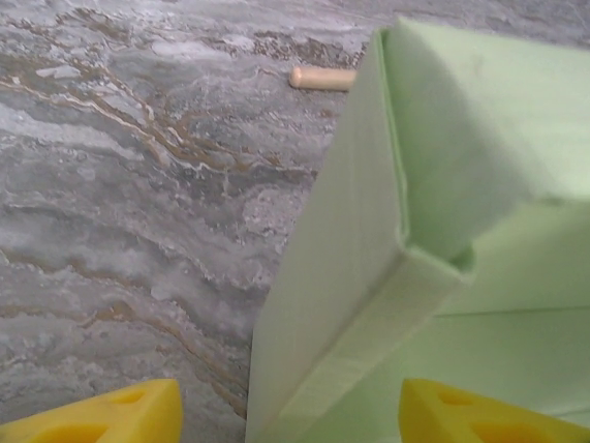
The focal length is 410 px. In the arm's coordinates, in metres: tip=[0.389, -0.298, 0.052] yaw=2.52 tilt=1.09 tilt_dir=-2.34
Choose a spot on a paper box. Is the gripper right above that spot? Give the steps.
Paper box: pixel (362, 259)
Where the gripper would land: (289, 401)
Error right in the image ≈ -0.003 m
Error up in the image ≈ 0.006 m
Image right, in the arm's axes = (cos(yaw), sin(yaw)) = (cos(2.52), sin(2.52)) = (-0.813, 0.582)
Image up, in the arm's axes = (-sin(yaw), cos(yaw)) = (-0.582, -0.813)
Move = error right * image right + error up * image up = -0.003 * (-0.813, 0.582) + 0.006 * (-0.582, -0.813) = (-0.001, -0.007) m
Goal = tip + move = (0.389, -0.298) + (-0.001, -0.007) = (0.388, -0.305) m
Distance to move = sqrt((-0.001)^2 + (-0.007)^2) = 0.007 m
Lined up (within 0.02 m)? 0.007 < 0.02, so yes
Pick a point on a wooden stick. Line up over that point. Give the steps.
Wooden stick: pixel (322, 78)
Where the gripper would land: (289, 401)
Error right in the image ≈ 0.025 m
Error up in the image ≈ 0.170 m
Image right, in the arm's axes = (cos(yaw), sin(yaw)) = (cos(2.52), sin(2.52)) = (-0.813, 0.582)
Image up, in the arm's axes = (-sin(yaw), cos(yaw)) = (-0.582, -0.813)
Move = error right * image right + error up * image up = 0.025 * (-0.813, 0.582) + 0.170 * (-0.582, -0.813) = (-0.119, -0.124) m
Goal = tip + move = (0.389, -0.298) + (-0.119, -0.124) = (0.270, -0.422) m
Distance to move = sqrt((-0.119)^2 + (-0.124)^2) = 0.172 m
Lined up before the move (within 0.02 m)? 0.172 >= 0.02, so no
